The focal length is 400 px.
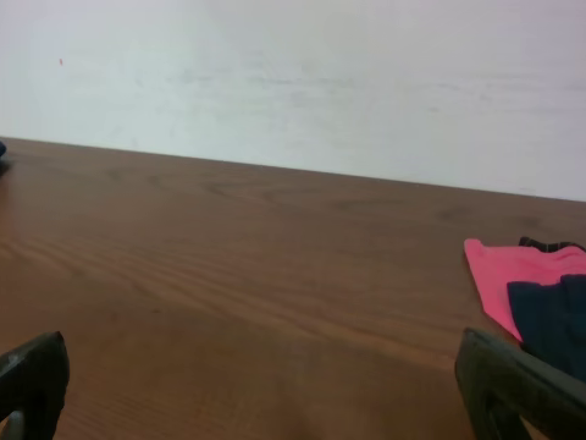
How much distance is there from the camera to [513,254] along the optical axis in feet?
1.419

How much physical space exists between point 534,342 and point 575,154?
1.047 ft

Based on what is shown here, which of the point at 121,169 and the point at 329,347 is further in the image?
the point at 121,169

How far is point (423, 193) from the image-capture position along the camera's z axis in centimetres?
58.0

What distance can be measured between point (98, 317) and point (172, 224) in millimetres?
173

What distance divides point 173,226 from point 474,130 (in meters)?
0.420

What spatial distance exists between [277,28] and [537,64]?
333mm

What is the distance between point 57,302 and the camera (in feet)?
1.228

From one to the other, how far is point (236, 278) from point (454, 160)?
36.2 cm

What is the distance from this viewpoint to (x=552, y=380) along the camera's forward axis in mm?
73

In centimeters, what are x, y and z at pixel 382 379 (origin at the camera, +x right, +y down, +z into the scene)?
(6.7, 12.0, 30.5)

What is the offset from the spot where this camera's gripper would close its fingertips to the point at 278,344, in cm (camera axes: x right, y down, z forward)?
(-0.4, 7.0, 24.0)

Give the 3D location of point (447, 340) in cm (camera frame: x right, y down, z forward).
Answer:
(12.7, 10.0, 34.0)

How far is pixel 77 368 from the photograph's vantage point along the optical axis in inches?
12.07

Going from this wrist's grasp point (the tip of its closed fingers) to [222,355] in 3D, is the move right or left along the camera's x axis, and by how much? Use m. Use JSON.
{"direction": "left", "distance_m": 0.050}

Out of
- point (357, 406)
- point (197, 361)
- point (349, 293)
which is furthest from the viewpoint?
point (349, 293)

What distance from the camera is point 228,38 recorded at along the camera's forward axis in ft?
1.939

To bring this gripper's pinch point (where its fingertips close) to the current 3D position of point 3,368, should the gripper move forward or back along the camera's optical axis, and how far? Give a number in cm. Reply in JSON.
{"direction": "back", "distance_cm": 2.5}

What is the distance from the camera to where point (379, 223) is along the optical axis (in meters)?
0.508

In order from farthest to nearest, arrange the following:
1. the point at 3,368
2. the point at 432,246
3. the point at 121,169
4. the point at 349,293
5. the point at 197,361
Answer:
the point at 121,169 → the point at 432,246 → the point at 349,293 → the point at 197,361 → the point at 3,368

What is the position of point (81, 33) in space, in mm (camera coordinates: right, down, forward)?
(-374, -330, 664)

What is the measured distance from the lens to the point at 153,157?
0.722 metres

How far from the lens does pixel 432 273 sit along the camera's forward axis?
42.0 cm

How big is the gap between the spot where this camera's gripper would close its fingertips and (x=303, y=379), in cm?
22.8

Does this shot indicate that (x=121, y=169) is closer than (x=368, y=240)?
No

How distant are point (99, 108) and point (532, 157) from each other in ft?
2.365
